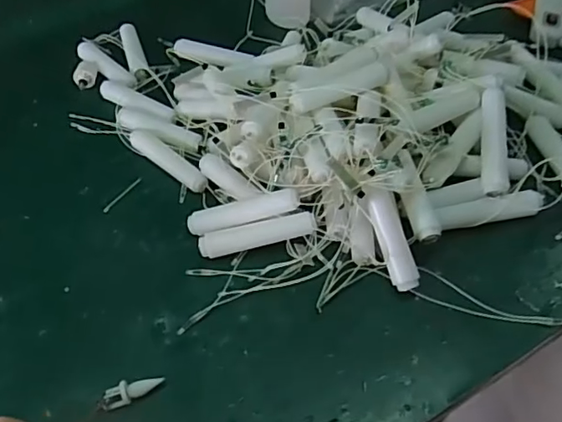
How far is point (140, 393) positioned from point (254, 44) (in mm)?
390

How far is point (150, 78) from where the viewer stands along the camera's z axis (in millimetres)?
539

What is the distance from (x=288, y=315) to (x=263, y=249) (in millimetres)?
60

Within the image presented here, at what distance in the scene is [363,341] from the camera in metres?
0.379

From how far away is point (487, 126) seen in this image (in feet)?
1.421

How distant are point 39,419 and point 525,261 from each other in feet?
1.174

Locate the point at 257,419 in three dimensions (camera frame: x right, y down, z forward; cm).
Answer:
(-1.5, 13.1, 34.9)

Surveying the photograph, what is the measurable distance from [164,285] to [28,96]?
10.90 inches

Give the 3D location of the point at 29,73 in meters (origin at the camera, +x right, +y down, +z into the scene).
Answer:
(-0.264, -0.145, 0.574)

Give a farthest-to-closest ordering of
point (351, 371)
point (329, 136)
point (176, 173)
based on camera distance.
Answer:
point (176, 173) > point (329, 136) > point (351, 371)

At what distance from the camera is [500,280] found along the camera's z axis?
1.326 feet

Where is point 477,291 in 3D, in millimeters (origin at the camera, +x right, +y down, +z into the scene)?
(140, 58, 399)

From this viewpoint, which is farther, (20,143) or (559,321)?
(20,143)

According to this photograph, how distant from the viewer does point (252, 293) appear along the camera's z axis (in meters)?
0.401

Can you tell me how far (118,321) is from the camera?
393 millimetres

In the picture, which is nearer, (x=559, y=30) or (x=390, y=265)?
(x=390, y=265)

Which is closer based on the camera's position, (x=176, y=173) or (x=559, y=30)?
(x=176, y=173)

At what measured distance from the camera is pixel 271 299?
399 millimetres

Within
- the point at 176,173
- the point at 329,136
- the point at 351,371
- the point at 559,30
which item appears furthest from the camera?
the point at 559,30

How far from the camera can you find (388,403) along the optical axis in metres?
0.351

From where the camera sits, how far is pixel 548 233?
42.4 centimetres

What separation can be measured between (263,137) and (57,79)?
27.0 centimetres

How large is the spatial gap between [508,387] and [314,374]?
43.4 cm
